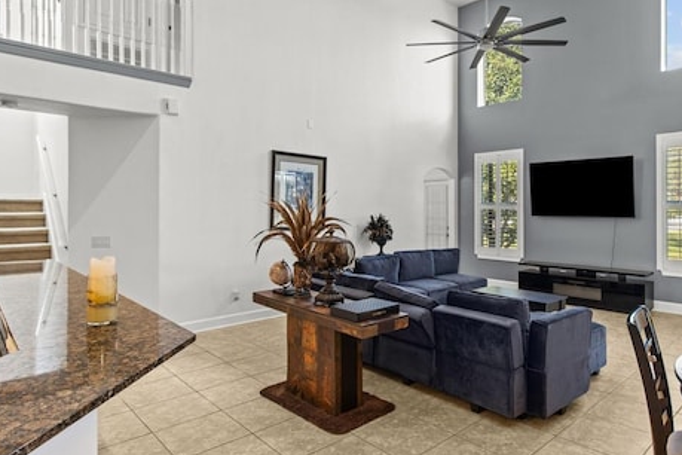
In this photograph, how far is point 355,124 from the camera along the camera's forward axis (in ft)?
23.1

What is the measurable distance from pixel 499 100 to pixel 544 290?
351 centimetres

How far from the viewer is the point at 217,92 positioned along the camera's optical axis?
5.58 m

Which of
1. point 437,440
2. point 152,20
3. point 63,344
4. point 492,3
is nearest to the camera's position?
point 63,344

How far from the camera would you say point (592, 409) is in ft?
10.3

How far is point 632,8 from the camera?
6.07 m

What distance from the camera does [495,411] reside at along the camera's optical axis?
3.02 meters

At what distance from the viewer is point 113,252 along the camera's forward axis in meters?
5.48

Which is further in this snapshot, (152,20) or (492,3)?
(492,3)

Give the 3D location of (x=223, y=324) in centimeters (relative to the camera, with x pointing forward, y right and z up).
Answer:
(571, -138, -115)

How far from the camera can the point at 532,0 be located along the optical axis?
732 cm

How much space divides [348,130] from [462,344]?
176 inches

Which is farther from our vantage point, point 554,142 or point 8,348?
point 554,142

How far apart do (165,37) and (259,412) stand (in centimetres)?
416

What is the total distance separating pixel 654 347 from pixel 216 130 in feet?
16.2

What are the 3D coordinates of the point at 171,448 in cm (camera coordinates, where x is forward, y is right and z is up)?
(290, -99, -130)

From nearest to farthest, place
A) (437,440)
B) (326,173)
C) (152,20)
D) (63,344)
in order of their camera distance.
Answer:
(63,344) < (437,440) < (152,20) < (326,173)

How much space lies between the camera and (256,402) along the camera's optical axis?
3508 millimetres

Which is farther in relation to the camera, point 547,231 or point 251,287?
point 547,231

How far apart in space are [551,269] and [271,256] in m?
4.17

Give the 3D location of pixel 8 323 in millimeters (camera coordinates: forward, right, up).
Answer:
(1706, -1126, -322)

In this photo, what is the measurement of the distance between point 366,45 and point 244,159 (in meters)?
2.90

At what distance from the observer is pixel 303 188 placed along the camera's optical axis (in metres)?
6.39
